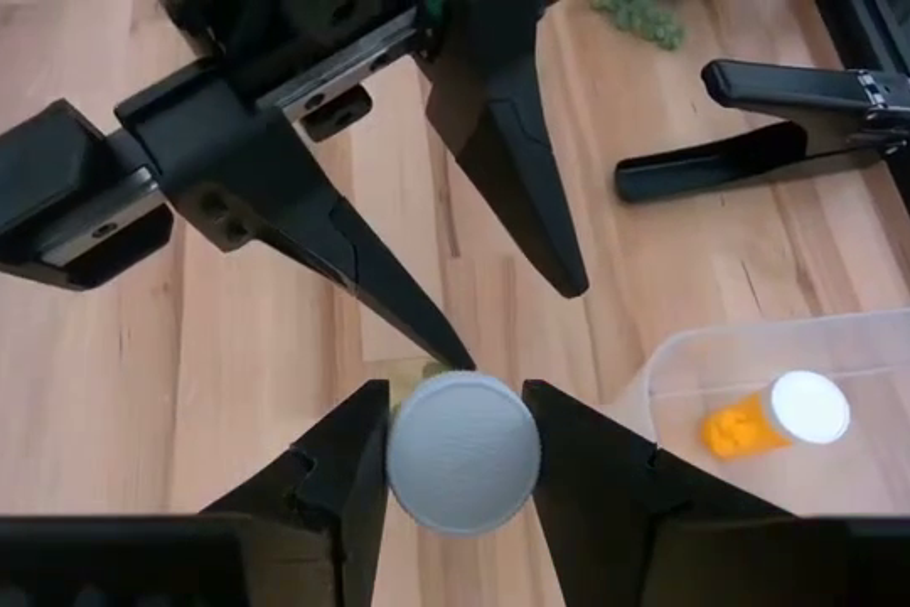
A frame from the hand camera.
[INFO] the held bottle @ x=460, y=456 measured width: 25 millimetres
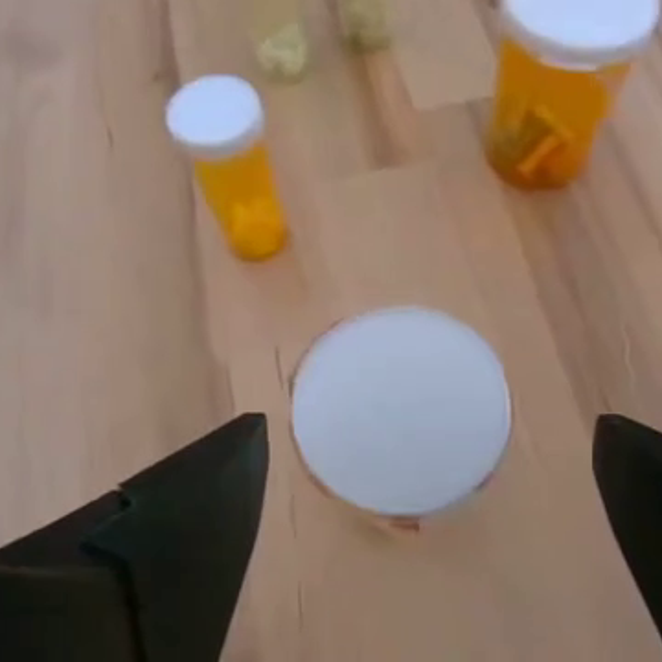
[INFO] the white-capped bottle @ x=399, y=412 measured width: 44 millimetres
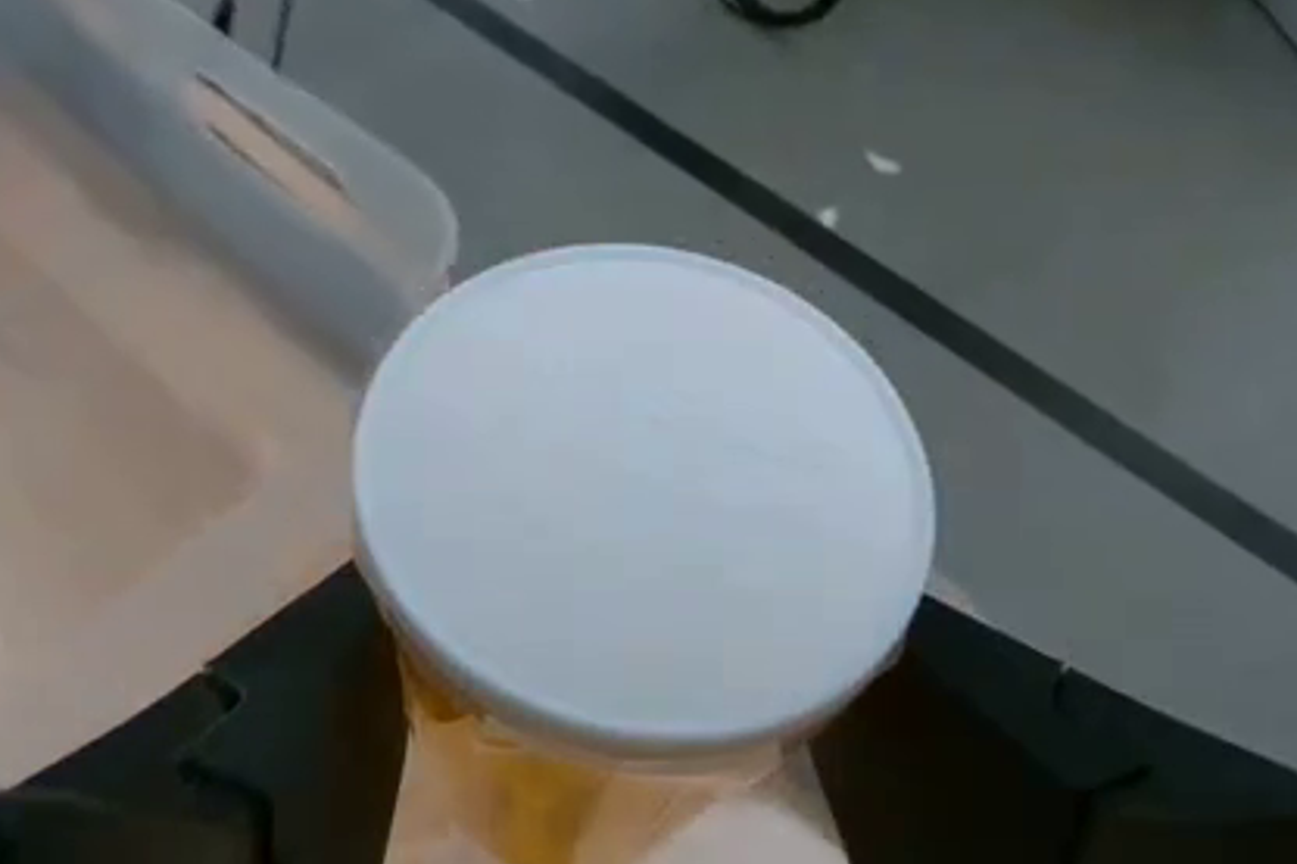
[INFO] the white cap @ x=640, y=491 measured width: 45 millimetres
